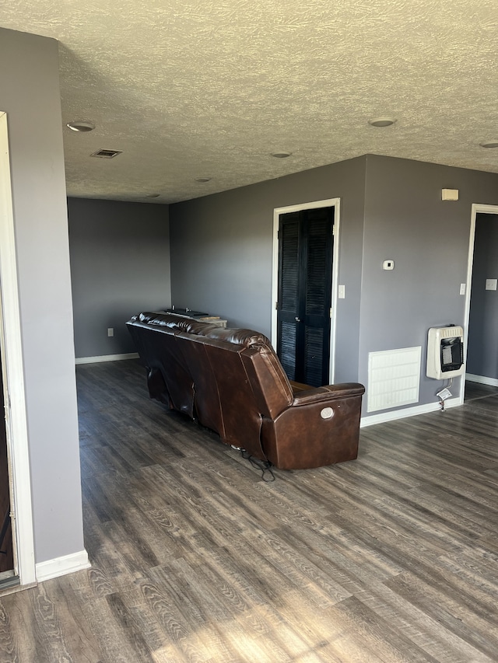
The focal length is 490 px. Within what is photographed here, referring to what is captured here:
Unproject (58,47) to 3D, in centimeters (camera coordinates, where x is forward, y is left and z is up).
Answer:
(217, 83, 125)

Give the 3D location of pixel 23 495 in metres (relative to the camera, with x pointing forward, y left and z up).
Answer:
(2.21, 1.01, -0.73)

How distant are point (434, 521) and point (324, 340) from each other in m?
2.35

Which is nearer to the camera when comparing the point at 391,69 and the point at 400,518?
the point at 391,69

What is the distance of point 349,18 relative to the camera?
191 cm

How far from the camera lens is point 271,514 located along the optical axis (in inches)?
114

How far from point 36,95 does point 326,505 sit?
2.65 metres

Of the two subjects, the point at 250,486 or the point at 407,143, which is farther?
the point at 407,143

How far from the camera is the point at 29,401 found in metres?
2.18

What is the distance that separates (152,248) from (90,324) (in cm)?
156

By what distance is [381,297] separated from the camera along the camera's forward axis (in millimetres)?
4488

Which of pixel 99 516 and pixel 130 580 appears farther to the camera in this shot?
pixel 99 516

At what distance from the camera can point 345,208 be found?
450 cm

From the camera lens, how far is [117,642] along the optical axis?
1923mm

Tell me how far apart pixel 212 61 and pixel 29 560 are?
2463 mm

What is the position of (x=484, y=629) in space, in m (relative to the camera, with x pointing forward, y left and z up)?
(2.00, -0.95, -1.20)

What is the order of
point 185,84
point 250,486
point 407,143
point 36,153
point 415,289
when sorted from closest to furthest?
point 36,153
point 185,84
point 250,486
point 407,143
point 415,289

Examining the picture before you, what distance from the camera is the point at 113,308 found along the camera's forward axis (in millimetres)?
7648

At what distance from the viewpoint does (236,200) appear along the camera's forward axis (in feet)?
20.6

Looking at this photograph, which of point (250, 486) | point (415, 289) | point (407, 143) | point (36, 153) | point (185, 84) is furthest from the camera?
point (415, 289)

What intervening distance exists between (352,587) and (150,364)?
9.71ft

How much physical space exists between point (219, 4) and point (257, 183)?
4072mm

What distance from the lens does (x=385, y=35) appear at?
2.05 m
